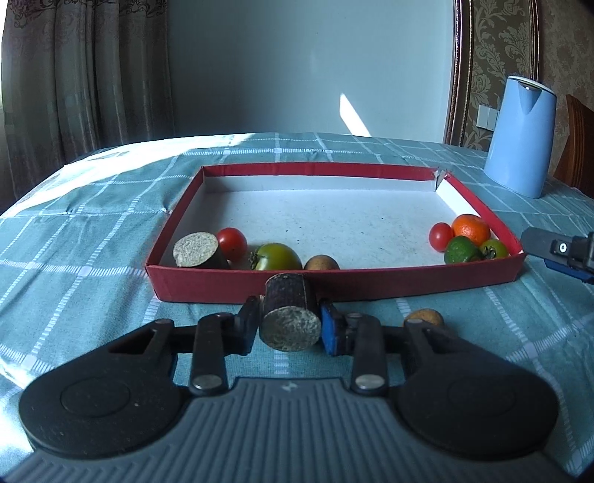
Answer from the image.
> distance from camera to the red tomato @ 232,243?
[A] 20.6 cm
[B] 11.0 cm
[A]
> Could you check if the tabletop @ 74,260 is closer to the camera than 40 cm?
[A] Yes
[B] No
[A]
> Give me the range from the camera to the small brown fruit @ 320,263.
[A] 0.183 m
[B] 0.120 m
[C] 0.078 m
[A]
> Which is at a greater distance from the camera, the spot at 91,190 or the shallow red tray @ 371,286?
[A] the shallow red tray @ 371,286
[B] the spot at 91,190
[B]
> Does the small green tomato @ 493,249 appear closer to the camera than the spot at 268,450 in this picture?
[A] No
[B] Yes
[A]
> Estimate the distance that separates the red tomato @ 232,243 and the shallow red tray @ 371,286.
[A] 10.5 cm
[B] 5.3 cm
[A]
